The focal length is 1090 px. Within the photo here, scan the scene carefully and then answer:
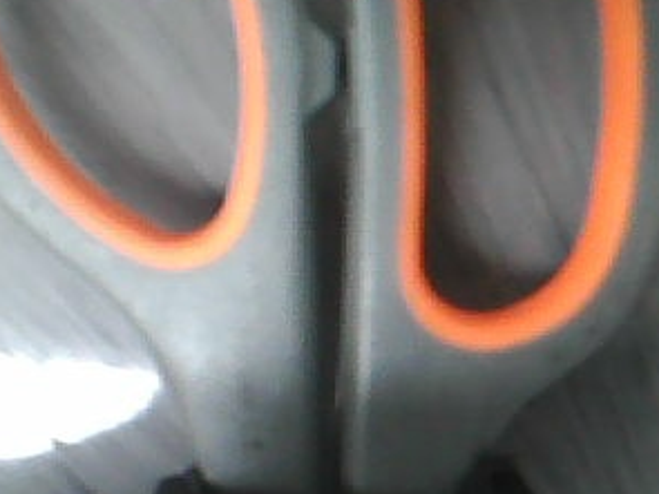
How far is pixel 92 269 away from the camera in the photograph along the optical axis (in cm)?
11.4

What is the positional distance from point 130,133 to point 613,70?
56mm

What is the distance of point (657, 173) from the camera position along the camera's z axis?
0.113m

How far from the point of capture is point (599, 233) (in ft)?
0.368

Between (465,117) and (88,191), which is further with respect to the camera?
(465,117)

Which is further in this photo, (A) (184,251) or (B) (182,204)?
(B) (182,204)

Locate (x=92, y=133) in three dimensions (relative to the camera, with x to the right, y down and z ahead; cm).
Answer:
(-2.8, -1.3, 13.0)

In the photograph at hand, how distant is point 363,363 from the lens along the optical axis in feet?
0.369

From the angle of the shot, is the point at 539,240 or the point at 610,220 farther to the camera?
the point at 539,240

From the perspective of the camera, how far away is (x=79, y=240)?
0.370 feet

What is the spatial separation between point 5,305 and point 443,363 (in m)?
0.057

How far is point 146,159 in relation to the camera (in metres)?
0.131

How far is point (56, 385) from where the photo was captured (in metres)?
0.138

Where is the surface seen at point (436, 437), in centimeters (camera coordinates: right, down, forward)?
(1.1, 2.0, 11.4)

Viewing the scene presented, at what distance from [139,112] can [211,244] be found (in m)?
0.026

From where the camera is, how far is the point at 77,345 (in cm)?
13.7

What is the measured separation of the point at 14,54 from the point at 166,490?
5.5cm

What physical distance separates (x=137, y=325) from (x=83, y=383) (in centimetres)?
2.6

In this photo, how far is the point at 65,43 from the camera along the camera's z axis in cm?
12.9

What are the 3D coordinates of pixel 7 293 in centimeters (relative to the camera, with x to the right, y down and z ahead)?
(-4.0, 0.6, 13.6)

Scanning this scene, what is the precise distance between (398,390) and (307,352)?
0.010m
